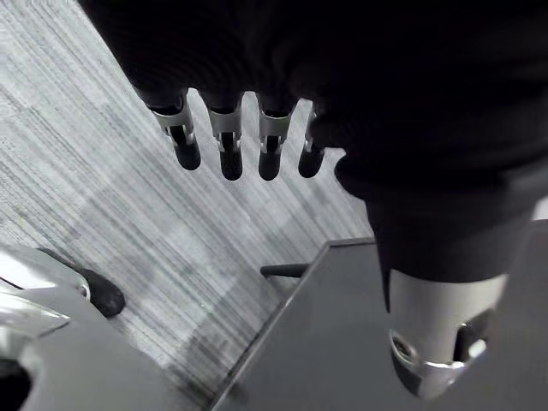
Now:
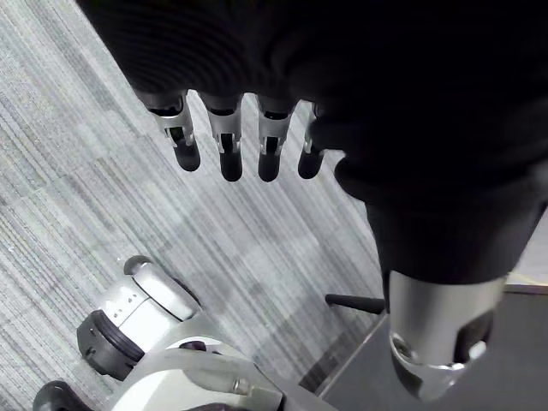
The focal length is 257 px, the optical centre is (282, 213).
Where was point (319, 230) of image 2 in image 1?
[250, 205]
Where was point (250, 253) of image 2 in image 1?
[176, 234]
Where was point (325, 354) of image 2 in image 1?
[265, 324]
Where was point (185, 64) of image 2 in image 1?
on the gripper
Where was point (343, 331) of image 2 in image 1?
[281, 300]
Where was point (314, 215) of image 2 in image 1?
[244, 190]
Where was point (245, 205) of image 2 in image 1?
[165, 184]
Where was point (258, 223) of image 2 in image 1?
[182, 202]
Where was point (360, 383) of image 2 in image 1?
[280, 340]
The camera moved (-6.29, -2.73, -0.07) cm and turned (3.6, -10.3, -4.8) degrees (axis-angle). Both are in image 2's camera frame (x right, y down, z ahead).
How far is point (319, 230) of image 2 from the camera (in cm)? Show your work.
Match in image 1: (250, 205)
Lens distortion: small
Corrected for the turn = (250, 205) rotated by (-3.6, 10.3, 4.8) degrees = (296, 220)
Parallax in x = 296 - 319 = -23 px
Pixels from centre = 296 - 282 = 14 px
Depth = (focal length * move right - pixels from centre * move ahead) / parallax = (257 * (-6.29) - 14 * (-0.07)) / (-23) = (-1616.53 - (-0.98)) / (-23) = -1615.55 / (-23) = 70.2 cm
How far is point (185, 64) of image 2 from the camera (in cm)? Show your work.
Match in image 1: it moves with the camera, so can't triangulate
Estimated depth ~ 7.0 cm
